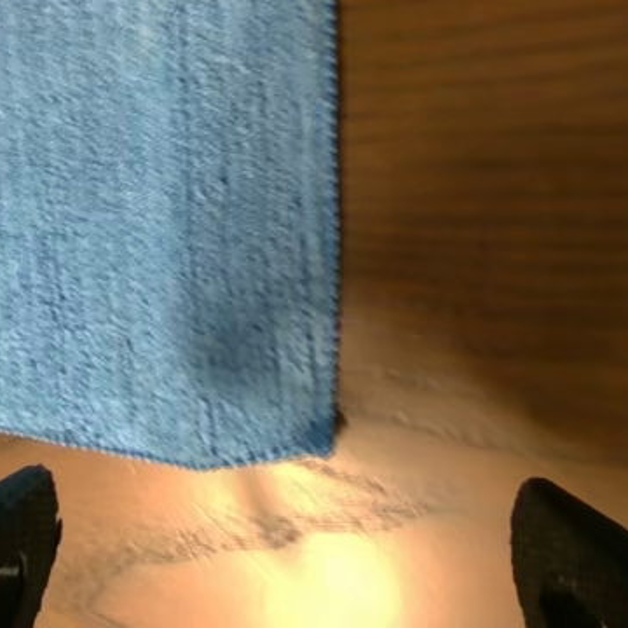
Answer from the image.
Is the cloth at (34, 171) on the left or right of the gripper as seen in the photo?

Should be left.

As viewed from the wrist camera, by how much is the cloth above or below the gripper's line?

0.044 m up relative to the gripper axis.

How far does the TCP still need to travel forward to reach the level of the cloth?

It's 0.073 m.

